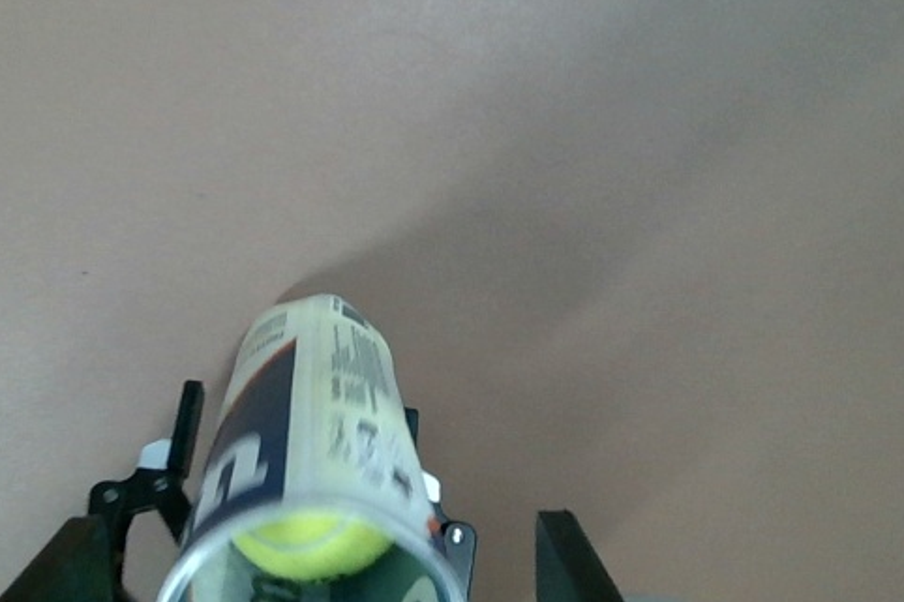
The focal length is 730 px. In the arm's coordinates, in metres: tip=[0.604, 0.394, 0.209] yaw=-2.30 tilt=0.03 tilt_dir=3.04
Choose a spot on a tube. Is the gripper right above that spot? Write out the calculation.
Tube: at (312, 409)
Where the gripper would land: (331, 431)
Offset right in the picture ~ -0.006 m
Offset up in the picture ~ 0.001 m
Picture right, in the arm's axes = (cos(yaw), sin(yaw)) = (cos(-2.30), sin(-2.30)) = (-0.666, -0.746)
Picture up, in the arm's axes = (-sin(yaw), cos(yaw)) = (0.746, -0.666)
Move = offset right * picture right + offset up * picture up = -0.006 * (-0.666, -0.746) + 0.001 * (0.746, -0.666) = (0.005, 0.004) m
Target = tip + move = (0.604, 0.394) + (0.005, 0.004) = (0.609, 0.398) m
Length of the move = sqrt(0.005**2 + 0.004**2) = 0.006 m
Lined up (within 0.02 m)? 0.006 < 0.02, so yes
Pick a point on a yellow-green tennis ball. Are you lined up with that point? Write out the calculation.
Yellow-green tennis ball: at (312, 544)
Where the gripper would land: (331, 431)
Offset right in the picture ~ -0.008 m
Offset up in the picture ~ -0.050 m
Picture right, in the arm's axes = (cos(yaw), sin(yaw)) = (cos(-2.30), sin(-2.30)) = (-0.666, -0.746)
Picture up, in the arm's axes = (-sin(yaw), cos(yaw)) = (0.746, -0.666)
Move = offset right * picture right + offset up * picture up = -0.008 * (-0.666, -0.746) + (-0.050) * (0.746, -0.666) = (-0.032, 0.039) m
Target = tip + move = (0.604, 0.394) + (-0.032, 0.039) = (0.572, 0.433) m
Length of the move = sqrt((-0.032)**2 + 0.039**2) = 0.050 m
Lined up (within 0.02 m)? 0.050 >= 0.02, so no
